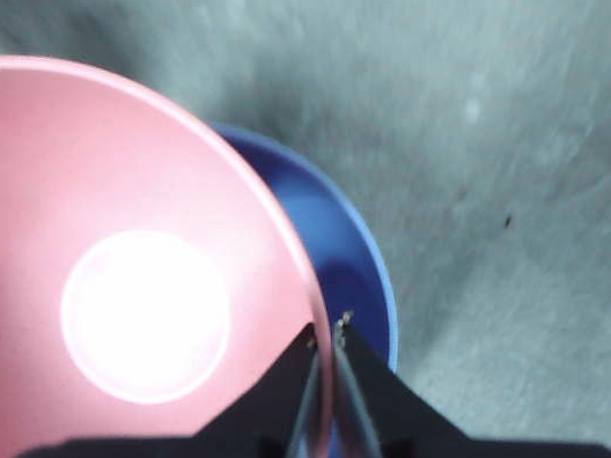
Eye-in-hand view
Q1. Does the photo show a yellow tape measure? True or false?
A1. false

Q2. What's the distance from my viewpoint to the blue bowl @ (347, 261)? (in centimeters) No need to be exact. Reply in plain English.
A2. From where the picture was taken, the blue bowl @ (347, 261) is about 21cm away.

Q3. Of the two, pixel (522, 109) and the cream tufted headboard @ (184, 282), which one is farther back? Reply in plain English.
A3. This image doesn't seem to have a cream tufted headboard in it.

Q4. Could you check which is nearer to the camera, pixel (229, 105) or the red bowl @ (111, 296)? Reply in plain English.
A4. Of the two, pixel (229, 105) and the red bowl @ (111, 296), the one nearest the camera is the red bowl @ (111, 296).

